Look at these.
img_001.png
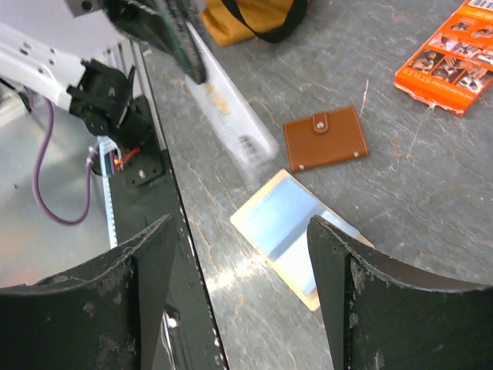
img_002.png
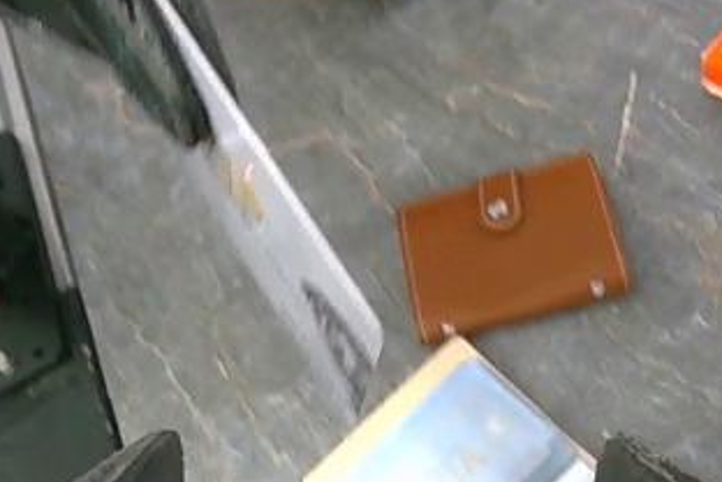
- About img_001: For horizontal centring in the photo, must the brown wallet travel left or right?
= left
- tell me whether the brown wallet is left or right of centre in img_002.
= right
